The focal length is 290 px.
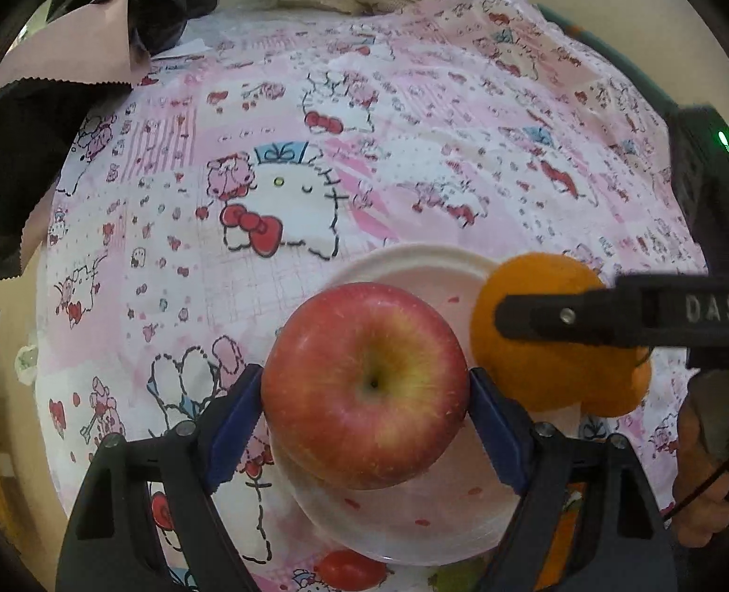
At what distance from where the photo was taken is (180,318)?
0.161m

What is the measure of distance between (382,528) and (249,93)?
41.6 cm

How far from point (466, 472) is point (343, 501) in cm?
8.0

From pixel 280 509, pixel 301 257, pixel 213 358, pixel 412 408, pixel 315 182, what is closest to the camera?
pixel 412 408

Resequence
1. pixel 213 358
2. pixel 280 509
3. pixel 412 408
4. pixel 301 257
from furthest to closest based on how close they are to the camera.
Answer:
pixel 301 257
pixel 213 358
pixel 280 509
pixel 412 408

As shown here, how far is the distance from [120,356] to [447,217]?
268mm

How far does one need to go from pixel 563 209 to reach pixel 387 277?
22.7 cm

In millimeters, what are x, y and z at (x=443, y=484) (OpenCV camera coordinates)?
(48, 116, 146)

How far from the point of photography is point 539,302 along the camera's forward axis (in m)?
0.102

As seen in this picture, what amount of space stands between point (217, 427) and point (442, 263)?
0.540 ft

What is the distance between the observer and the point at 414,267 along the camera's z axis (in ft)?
0.613

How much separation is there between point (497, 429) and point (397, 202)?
18.7 cm

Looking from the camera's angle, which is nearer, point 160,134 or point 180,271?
point 180,271

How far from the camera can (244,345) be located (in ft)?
0.535

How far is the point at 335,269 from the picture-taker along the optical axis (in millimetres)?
193

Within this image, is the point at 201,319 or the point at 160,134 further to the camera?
the point at 160,134

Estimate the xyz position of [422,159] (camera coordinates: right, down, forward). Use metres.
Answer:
(0.055, -0.130, 0.251)

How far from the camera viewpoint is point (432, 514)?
0.433 feet

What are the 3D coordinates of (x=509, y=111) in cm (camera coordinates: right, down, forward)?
(20.7, -26.2, 31.1)

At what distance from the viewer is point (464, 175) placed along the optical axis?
0.249 m

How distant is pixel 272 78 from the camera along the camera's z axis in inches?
10.88

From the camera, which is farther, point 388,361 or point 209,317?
point 209,317

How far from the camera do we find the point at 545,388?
112 mm
